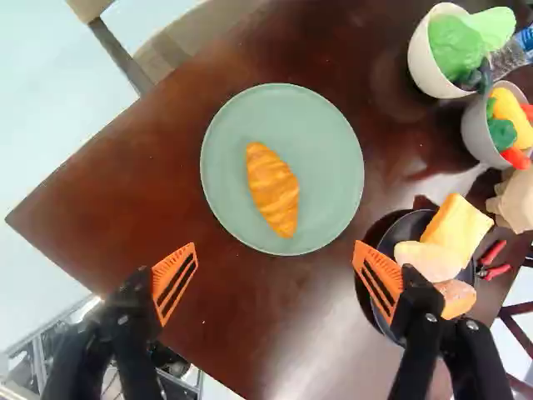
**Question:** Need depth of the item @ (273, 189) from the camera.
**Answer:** 0.26 m

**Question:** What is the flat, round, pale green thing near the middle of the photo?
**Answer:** It is a plate.

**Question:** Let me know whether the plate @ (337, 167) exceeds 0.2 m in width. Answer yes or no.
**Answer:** yes

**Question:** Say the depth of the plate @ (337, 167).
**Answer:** 0.33 m

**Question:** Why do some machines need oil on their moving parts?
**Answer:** Oil reduces friction, so the parts move smoothly and wear out more slowly.

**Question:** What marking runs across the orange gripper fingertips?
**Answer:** Dark parallel slots

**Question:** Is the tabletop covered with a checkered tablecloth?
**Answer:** No, the dark brown tabletop is bare.

